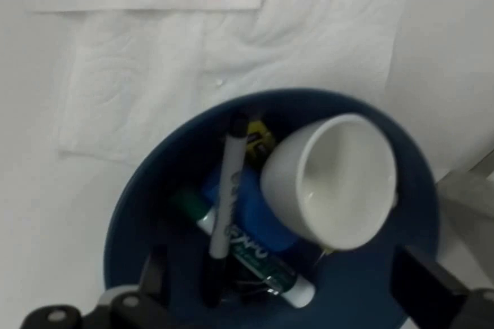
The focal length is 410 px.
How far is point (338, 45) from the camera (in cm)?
23.7
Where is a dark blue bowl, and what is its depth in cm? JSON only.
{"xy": [352, 316], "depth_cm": 24.7}
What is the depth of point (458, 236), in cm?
30.3
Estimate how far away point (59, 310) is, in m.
0.108
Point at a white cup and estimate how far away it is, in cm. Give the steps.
Position in the image: (329, 168)
Opposite edges: (295, 232), (374, 124)
Size in the image = √((374 − 295)² + (232 − 124)²) = 134 px
Real size ≈ 6.1 cm
Distance = focal length × real size / size in the image = 410 × 6.1 / 134 = 18.7 cm
